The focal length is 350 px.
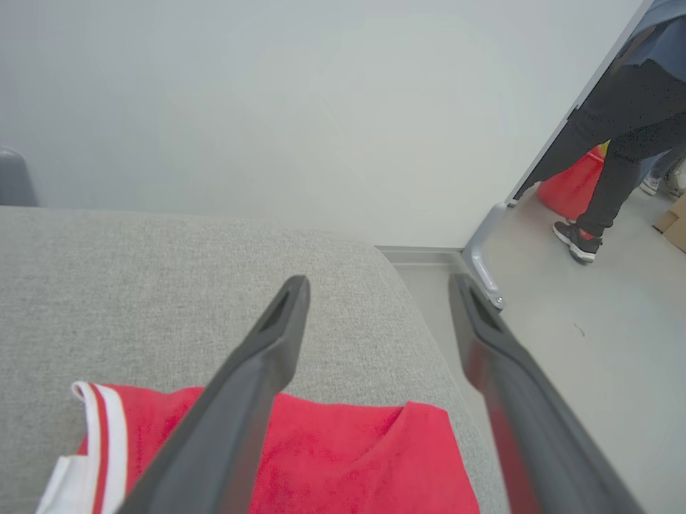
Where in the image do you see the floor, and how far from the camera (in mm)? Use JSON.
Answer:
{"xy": [622, 399], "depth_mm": 933}

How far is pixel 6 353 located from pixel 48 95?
429 mm

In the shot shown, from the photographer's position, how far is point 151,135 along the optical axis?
1.792 ft

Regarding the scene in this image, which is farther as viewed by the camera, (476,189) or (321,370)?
(476,189)

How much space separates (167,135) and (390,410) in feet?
1.718

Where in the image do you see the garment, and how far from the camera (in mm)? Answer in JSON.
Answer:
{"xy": [337, 457], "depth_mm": 188}

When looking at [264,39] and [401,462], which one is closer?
[401,462]

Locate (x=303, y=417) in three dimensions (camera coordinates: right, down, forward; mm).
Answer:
(-23, 92, 204)

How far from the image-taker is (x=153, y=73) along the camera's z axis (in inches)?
19.15

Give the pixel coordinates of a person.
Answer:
[629, 136]

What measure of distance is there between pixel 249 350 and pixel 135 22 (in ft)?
1.747

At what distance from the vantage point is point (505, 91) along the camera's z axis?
0.656 meters

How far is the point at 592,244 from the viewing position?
5.179 ft

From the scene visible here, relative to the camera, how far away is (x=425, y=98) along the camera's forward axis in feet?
2.050

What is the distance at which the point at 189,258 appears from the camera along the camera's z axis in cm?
30.1

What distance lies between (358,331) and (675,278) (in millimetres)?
2143

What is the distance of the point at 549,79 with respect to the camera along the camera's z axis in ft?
2.166

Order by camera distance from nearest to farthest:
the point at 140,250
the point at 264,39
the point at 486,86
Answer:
the point at 140,250 < the point at 264,39 < the point at 486,86

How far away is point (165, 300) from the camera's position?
26.2cm

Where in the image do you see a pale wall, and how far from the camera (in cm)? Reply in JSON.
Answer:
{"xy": [230, 108], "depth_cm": 54.7}

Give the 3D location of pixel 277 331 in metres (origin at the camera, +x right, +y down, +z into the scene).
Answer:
(-0.016, 0.018, 0.086)
